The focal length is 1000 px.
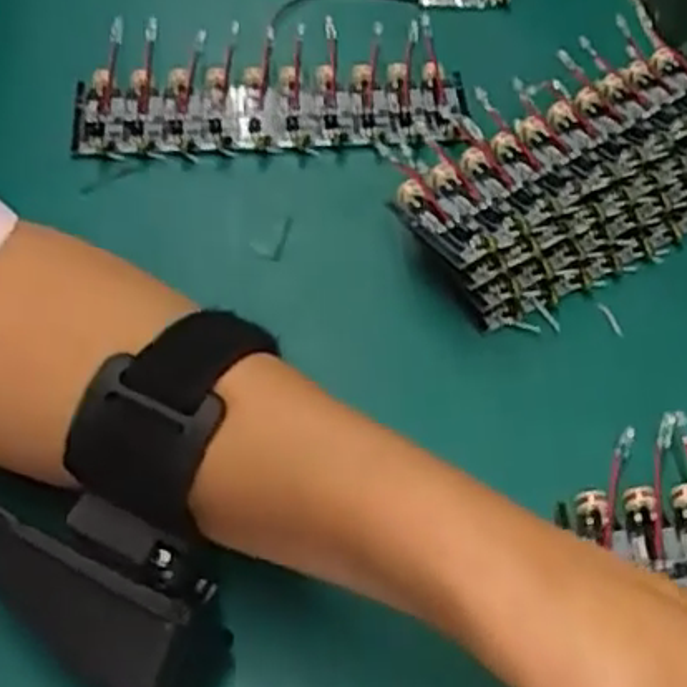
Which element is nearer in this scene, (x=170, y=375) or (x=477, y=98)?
(x=170, y=375)

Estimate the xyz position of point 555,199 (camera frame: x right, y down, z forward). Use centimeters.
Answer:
(7.9, -5.3, 36.7)

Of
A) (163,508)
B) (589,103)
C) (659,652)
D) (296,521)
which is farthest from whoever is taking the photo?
(589,103)

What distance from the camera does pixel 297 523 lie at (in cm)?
23.6

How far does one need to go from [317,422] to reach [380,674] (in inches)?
3.67

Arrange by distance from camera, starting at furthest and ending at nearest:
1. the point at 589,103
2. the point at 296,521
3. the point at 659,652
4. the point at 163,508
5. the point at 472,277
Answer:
the point at 589,103
the point at 472,277
the point at 163,508
the point at 296,521
the point at 659,652

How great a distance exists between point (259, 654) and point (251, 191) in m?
0.188

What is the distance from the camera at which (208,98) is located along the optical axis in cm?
43.1

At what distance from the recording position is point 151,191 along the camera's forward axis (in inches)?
16.13

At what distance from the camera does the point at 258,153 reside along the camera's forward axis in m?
0.415

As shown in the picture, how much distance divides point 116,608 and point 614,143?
254 mm

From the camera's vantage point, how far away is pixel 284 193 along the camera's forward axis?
40.7cm

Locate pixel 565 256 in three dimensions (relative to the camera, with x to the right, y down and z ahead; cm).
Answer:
(8.2, -3.2, 36.8)

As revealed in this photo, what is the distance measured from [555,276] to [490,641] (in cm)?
18.8

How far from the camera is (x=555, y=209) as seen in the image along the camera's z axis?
1.198 ft

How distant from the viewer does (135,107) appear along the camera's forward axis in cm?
42.8

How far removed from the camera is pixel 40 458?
0.290m

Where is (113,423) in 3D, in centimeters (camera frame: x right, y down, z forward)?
(-5.7, 2.0, 25.5)

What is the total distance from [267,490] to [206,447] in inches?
0.82

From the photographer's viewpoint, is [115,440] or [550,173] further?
[550,173]

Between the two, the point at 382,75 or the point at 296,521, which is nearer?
the point at 296,521

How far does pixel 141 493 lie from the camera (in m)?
0.261

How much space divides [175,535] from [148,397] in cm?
3.9
